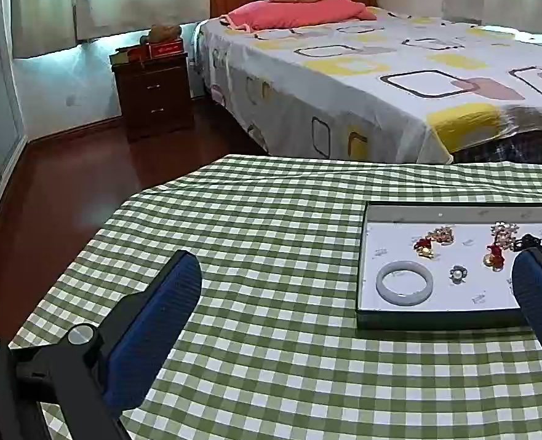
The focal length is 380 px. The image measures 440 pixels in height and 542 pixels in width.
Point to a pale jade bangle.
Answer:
(405,282)

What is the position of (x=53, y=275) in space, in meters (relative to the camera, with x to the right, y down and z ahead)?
(-0.828, 0.241, 1.256)

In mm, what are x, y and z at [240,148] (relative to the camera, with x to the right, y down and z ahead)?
(-161, -366, 1952)

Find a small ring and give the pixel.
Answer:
[457,274]

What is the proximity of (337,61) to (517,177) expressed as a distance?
70.4 centimetres

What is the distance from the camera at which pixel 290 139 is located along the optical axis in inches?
48.84

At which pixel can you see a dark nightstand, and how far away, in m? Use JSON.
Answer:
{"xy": [154, 94], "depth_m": 2.040}

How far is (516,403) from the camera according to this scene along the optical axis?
0.271 meters

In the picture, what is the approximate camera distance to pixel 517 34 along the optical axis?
5.012ft

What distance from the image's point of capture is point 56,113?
216.7 centimetres

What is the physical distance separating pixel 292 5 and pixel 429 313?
2.129 m

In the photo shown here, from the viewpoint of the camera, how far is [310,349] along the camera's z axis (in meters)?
0.376

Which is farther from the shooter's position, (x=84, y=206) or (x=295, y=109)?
(x=84, y=206)

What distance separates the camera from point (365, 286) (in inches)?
17.13

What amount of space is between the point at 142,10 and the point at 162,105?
0.632 metres

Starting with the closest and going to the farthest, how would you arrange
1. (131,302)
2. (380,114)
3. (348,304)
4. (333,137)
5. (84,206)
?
1. (131,302)
2. (348,304)
3. (380,114)
4. (333,137)
5. (84,206)

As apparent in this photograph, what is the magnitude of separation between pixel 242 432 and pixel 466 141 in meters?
0.685

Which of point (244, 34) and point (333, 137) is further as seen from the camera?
point (244, 34)

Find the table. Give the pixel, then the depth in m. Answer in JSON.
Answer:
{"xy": [295, 396], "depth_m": 0.334}

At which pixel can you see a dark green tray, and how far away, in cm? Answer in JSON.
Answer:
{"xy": [419, 319], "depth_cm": 35.6}

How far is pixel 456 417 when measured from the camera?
0.917 feet

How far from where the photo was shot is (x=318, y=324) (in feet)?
1.322

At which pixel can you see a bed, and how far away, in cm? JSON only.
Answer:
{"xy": [407, 76], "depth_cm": 90.3}
